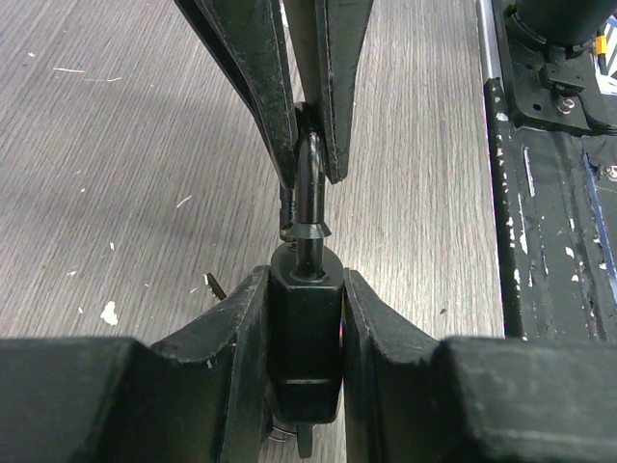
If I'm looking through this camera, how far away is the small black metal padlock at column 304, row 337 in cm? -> Approx. 11.5cm
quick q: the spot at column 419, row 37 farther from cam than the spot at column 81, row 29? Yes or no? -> Yes
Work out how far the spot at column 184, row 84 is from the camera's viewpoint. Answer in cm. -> Approx. 23.1cm
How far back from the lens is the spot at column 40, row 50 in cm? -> Approx. 22.6cm
